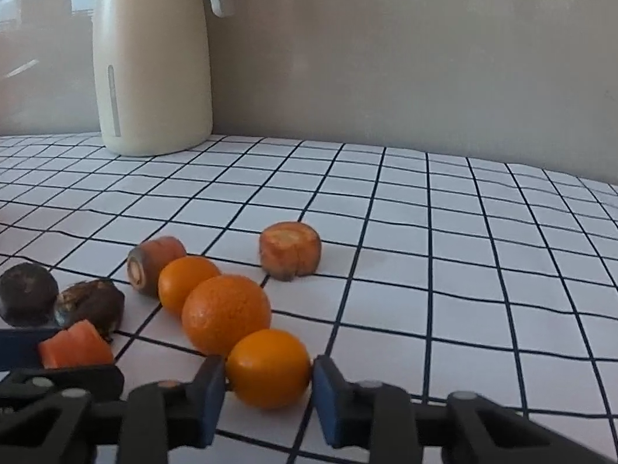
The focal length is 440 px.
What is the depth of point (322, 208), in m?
0.332
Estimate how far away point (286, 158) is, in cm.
43.5
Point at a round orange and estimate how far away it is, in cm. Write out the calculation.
Pixel: (226, 308)
Endpoints: (187, 336), (260, 288)
Span in the image = √((260 - 187)² + (336 - 288)²) = 87 px
Real span ≈ 3.8 cm
Depth = focal length × real span / span in the image = 440 × 3.8 / 87 = 19.2 cm
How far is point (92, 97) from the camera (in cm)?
56.1
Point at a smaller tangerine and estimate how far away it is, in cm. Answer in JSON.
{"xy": [268, 366], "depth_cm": 14.0}
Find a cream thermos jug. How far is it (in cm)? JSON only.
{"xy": [149, 23], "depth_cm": 38.0}
